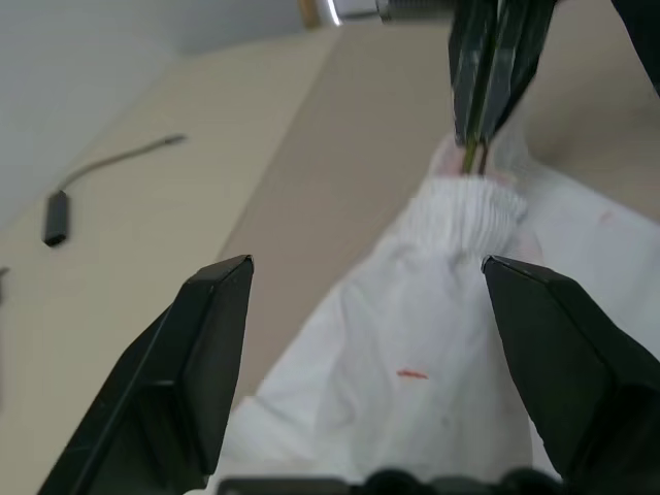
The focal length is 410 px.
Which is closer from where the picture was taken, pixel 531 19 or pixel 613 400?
pixel 613 400

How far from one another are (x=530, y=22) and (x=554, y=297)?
0.383ft

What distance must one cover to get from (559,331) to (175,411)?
0.07 metres

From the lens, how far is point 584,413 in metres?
0.07

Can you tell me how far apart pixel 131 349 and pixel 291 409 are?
0.22 m

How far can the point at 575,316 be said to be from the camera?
70 mm

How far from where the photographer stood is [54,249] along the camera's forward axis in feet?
1.80

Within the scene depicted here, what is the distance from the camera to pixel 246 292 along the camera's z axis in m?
0.10

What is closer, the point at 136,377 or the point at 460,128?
the point at 136,377

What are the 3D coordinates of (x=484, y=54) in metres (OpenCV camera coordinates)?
(0.057, -0.070, 0.147)

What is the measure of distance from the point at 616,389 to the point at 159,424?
0.07 metres

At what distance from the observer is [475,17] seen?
148mm

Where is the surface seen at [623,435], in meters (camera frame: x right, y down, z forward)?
(0.046, 0.030, 0.063)

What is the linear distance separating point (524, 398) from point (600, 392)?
22 millimetres

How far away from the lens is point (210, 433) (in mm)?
69

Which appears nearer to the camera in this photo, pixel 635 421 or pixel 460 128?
pixel 635 421

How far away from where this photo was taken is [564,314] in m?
0.07

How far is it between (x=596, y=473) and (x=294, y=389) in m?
0.23

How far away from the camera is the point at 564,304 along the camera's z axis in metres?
0.07

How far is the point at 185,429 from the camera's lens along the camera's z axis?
0.06 m

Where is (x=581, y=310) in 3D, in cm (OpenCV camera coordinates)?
(4.5, 1.1, 7.1)
